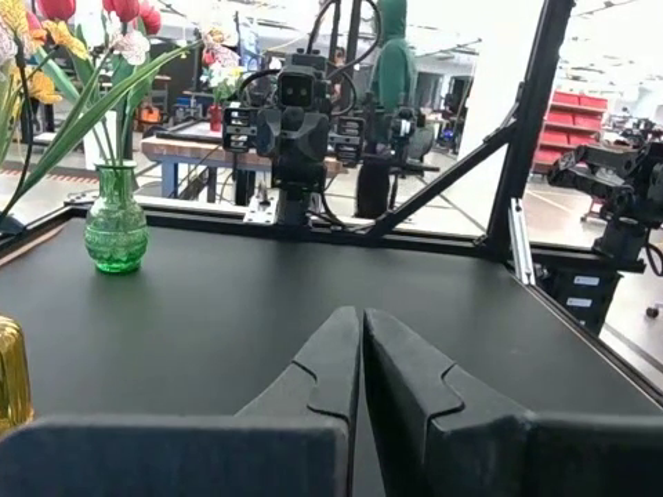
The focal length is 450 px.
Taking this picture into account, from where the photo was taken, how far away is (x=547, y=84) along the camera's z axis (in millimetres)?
713

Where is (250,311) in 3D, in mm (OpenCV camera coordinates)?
(-93, 72, 513)

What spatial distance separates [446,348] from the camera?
0.483 meters

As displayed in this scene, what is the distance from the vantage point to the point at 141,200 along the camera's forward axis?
834 millimetres

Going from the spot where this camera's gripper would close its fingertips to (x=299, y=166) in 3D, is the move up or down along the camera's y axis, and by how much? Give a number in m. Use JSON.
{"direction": "up", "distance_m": 0.158}

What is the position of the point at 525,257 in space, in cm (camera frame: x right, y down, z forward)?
(31.4, 1.5, 73.0)

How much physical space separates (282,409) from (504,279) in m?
0.707

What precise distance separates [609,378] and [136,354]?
1.550 ft

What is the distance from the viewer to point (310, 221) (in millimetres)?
793

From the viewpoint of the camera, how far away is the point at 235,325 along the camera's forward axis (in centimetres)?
47.9

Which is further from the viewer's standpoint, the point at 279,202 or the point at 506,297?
the point at 279,202

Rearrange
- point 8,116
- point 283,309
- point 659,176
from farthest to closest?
1. point 659,176
2. point 283,309
3. point 8,116

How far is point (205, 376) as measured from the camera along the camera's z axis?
390 millimetres

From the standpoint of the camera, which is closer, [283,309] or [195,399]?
[195,399]

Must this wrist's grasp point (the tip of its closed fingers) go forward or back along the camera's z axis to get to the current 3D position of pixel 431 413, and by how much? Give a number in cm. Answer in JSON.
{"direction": "back", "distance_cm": 5.0}

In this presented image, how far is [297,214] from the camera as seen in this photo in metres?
0.778

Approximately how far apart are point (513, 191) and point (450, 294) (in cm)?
26.2

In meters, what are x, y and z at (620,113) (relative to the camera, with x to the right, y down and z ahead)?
(2.547, -1.186, 3.967)

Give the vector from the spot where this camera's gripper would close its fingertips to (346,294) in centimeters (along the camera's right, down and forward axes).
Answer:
(1.0, 4.0, 47.4)

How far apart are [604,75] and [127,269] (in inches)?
177.37

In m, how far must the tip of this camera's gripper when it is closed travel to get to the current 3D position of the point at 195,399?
0.297

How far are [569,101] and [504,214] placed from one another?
3912 mm

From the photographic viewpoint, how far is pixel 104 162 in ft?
1.762

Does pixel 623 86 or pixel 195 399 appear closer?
pixel 195 399

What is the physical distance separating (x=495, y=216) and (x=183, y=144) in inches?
49.13

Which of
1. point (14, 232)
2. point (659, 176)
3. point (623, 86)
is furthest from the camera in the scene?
point (623, 86)

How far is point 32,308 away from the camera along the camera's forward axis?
1.519 feet
